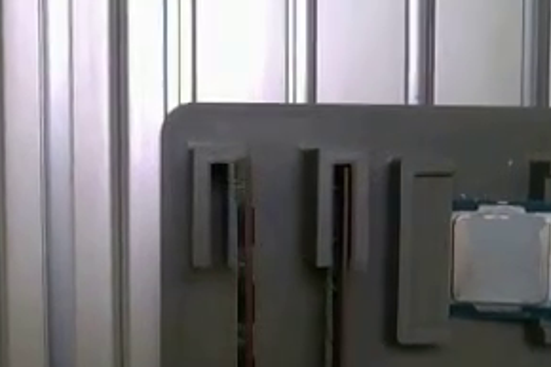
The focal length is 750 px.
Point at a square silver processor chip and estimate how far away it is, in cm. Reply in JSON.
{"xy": [506, 244], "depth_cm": 23.1}
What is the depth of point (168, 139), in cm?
23.6
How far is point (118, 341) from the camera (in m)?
0.246
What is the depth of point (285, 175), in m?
0.235
